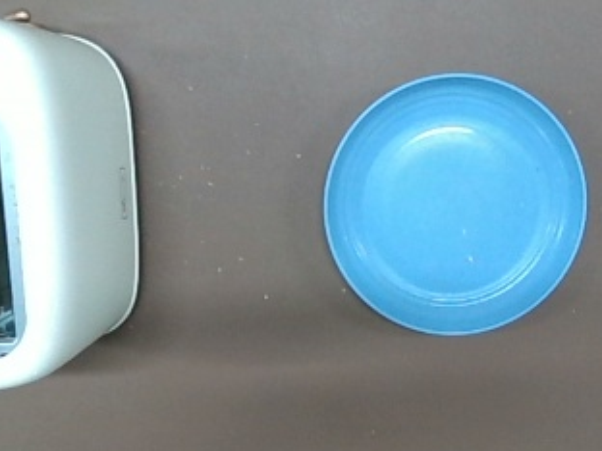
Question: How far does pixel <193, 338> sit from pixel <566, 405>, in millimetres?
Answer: That's roughly 310 mm.

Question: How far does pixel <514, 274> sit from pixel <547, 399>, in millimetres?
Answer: That's roughly 112 mm.

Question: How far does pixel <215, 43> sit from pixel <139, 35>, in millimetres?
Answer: That's roughly 58 mm.

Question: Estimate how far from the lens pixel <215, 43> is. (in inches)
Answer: Approximately 23 in.

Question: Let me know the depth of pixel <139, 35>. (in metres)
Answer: Looks like 0.58 m.

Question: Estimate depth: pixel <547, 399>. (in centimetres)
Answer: Approximately 60 cm.

